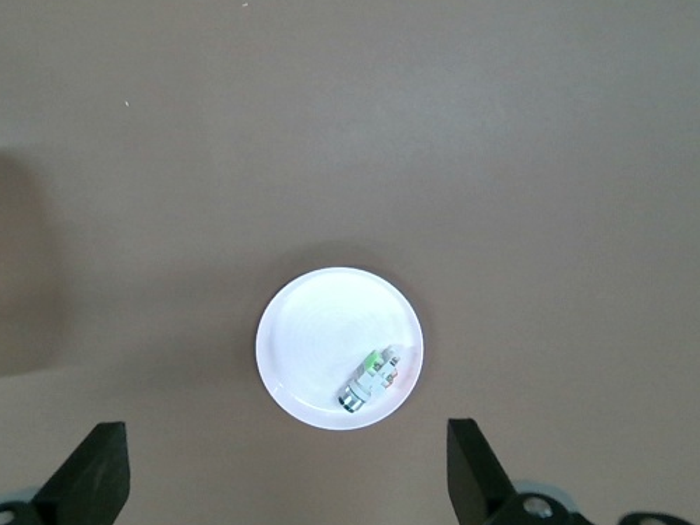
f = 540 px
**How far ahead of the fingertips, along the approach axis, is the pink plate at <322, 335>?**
43.0 centimeters

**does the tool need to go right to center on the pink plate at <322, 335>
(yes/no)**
yes

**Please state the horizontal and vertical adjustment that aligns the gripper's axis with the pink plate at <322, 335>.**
right by 1.3 centimeters, down by 10.4 centimeters

